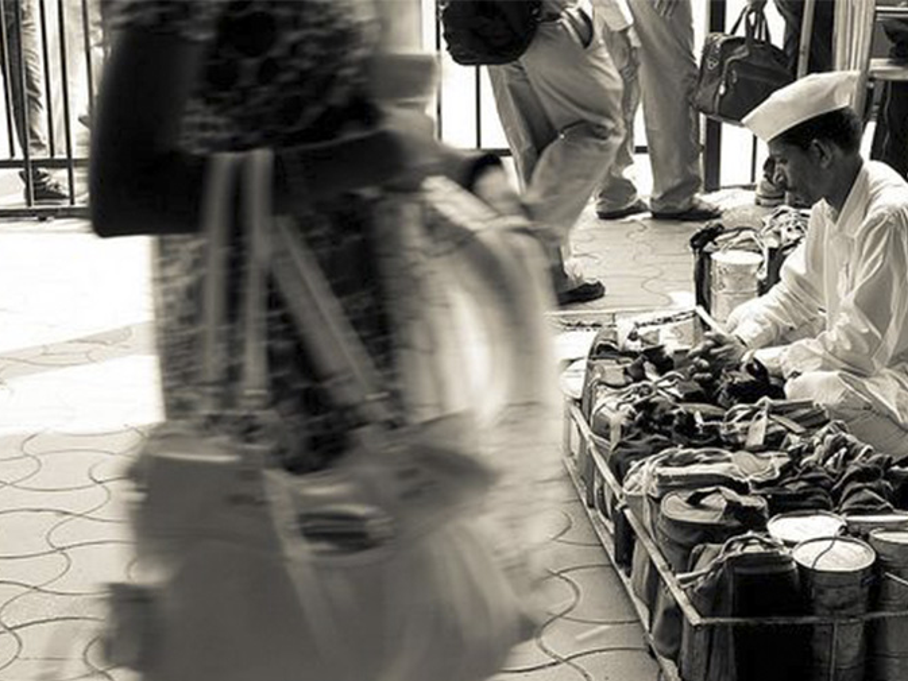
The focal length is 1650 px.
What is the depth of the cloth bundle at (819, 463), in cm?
359.4
